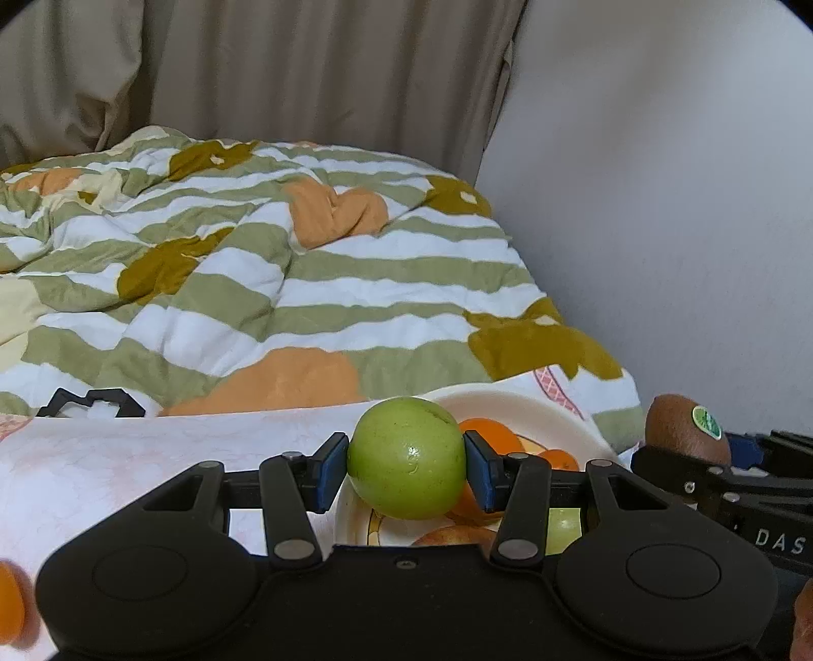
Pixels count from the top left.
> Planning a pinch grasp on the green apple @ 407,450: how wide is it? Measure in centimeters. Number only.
4.4
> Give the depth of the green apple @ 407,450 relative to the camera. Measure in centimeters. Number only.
13.0
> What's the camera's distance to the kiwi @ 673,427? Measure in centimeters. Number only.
14.9
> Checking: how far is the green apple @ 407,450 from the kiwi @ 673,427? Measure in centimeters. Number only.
13.0
